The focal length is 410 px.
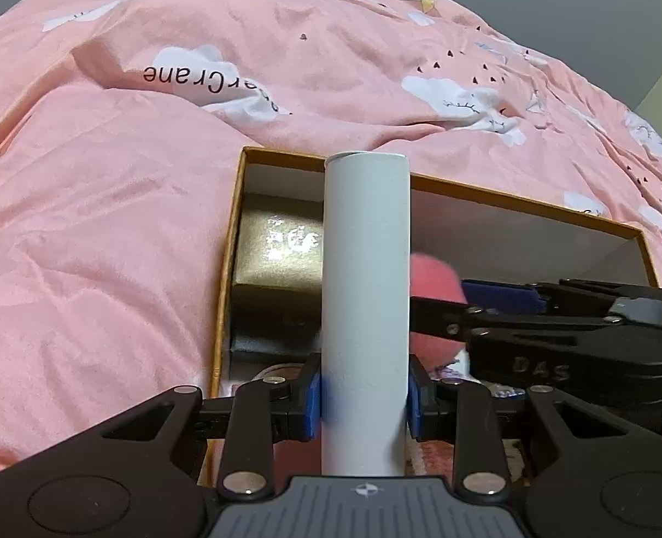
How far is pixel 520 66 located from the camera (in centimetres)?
78.0

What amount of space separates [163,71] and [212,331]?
11.27 inches

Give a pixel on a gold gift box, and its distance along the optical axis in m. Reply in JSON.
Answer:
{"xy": [276, 251], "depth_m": 0.219}

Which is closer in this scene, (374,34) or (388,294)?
(388,294)

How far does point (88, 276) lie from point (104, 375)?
6.1cm

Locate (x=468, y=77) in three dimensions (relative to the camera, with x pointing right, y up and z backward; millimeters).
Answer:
(216, 311, -580)

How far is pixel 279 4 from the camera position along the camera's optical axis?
1.380 feet

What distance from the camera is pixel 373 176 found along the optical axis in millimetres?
116

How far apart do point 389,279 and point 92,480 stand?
91mm

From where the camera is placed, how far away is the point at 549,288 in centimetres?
20.5

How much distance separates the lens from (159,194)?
9.72 inches

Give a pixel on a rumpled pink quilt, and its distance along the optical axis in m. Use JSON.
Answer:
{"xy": [89, 207], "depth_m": 0.227}

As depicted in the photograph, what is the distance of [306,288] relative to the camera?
0.714ft

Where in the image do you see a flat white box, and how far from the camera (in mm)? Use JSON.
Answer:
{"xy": [366, 284], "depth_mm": 115}

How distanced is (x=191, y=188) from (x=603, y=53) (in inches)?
97.61

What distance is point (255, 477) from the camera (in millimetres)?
63

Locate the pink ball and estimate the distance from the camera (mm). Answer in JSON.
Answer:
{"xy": [434, 274], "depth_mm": 244}

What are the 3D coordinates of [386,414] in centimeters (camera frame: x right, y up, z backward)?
(1.6, -4.2, -11.3)

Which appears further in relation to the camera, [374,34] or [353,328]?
[374,34]

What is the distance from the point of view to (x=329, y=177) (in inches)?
4.81

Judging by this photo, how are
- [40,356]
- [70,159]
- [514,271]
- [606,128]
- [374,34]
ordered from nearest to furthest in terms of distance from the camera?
1. [40,356]
2. [70,159]
3. [514,271]
4. [374,34]
5. [606,128]
